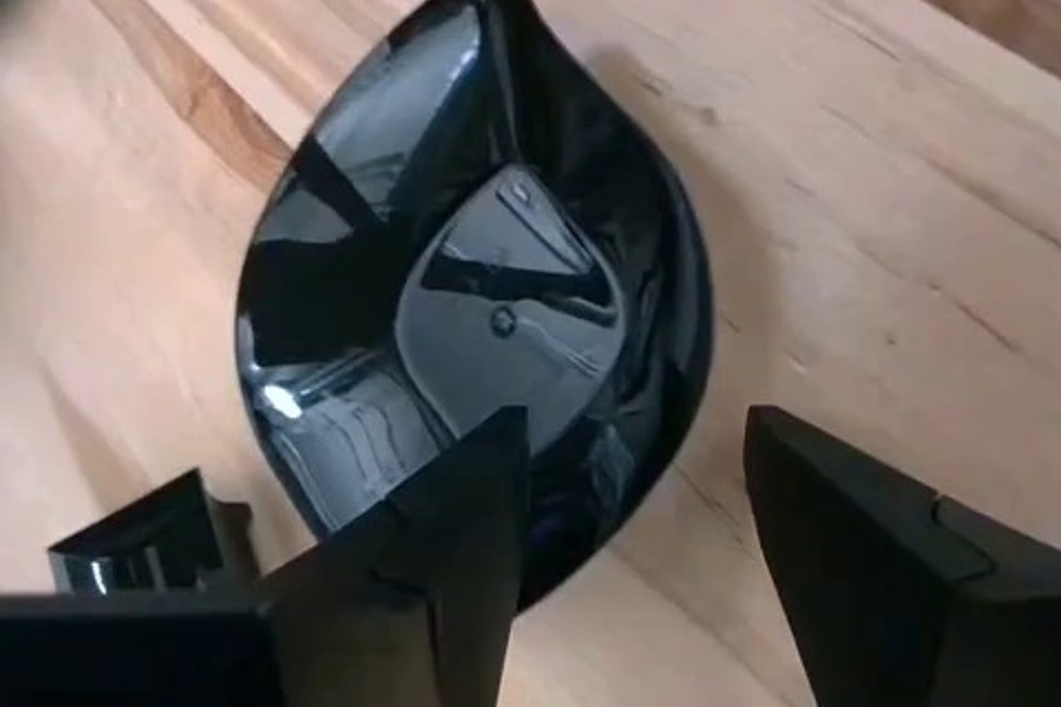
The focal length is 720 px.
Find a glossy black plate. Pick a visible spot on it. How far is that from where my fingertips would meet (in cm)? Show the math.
Where the fingertips would meet: pixel (645, 431), depth ≈ 10.9 cm
Glossy black plate: pixel (474, 272), depth ≈ 10.6 cm
Forward = object depth - fingertip depth = 10.6 - 10.9 = -0.3 cm
Right of the fingertips ≈ -2.5 cm
Down from the fingertips ≈ -2.4 cm
Distance = √(forward² + right² + down²) = √((-0.3)² + (-2.5)² + (-2.4)²) = 3.5 cm
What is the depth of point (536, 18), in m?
0.104
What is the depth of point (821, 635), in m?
0.080
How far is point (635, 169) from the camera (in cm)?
10.0
